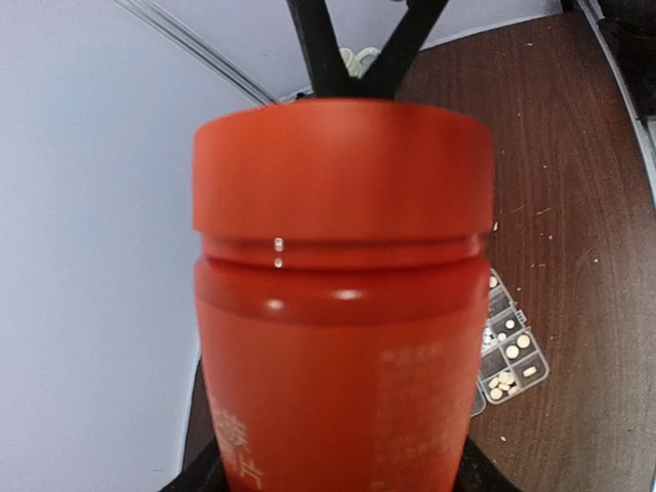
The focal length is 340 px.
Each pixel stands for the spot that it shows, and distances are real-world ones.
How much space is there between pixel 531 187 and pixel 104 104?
716 millimetres

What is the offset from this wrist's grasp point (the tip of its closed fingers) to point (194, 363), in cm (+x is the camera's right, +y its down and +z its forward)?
(-28.8, 16.0, 53.6)

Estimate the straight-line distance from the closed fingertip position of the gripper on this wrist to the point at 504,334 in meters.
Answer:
0.271

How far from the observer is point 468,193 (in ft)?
0.180

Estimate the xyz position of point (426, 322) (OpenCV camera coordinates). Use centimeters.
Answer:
(1.4, 1.0, 5.2)

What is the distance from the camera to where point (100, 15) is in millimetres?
478

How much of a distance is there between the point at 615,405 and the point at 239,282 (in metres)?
0.336

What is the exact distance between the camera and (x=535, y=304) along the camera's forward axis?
302mm

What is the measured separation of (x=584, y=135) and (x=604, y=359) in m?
0.249

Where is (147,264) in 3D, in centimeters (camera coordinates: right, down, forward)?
(-35.5, 1.5, 57.7)

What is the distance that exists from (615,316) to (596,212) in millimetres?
109

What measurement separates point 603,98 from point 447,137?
1.436 ft

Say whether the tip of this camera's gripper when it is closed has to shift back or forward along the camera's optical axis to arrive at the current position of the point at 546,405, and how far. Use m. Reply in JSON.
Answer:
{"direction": "forward", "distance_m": 0.167}

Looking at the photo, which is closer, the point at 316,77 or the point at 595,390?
the point at 316,77

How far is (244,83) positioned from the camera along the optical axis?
2.462ft

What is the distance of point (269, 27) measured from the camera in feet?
1.977

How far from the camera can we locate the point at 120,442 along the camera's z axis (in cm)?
48.7

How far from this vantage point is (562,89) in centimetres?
34.6

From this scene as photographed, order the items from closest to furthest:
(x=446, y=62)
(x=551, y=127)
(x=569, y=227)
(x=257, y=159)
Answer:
(x=257, y=159)
(x=569, y=227)
(x=551, y=127)
(x=446, y=62)

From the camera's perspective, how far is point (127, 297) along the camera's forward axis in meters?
0.542

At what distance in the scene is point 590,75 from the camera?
1.061 feet

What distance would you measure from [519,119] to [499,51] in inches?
5.92

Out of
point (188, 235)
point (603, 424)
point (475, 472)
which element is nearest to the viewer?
point (475, 472)

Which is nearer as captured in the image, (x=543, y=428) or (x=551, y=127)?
(x=543, y=428)

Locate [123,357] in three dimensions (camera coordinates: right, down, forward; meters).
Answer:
(-0.385, 0.180, 0.522)

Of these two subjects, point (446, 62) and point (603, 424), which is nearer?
point (603, 424)

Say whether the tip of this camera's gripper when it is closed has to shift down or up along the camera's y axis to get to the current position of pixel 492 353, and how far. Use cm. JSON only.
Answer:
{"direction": "down", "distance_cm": 4.2}
